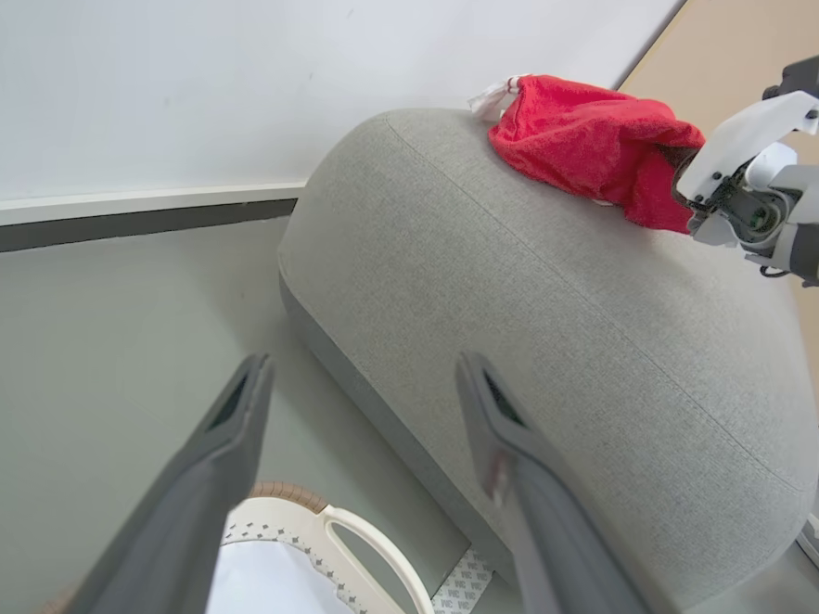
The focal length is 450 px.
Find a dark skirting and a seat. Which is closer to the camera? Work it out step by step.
Dark skirting: at (20, 232), depth ≈ 52.6 cm
Seat: at (549, 303), depth ≈ 37.6 cm
Compare the depths: 37.6 < 52.6
Closer to the camera: seat
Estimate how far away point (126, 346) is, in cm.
52.4
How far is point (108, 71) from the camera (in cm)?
46.6
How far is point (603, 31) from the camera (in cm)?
113.9
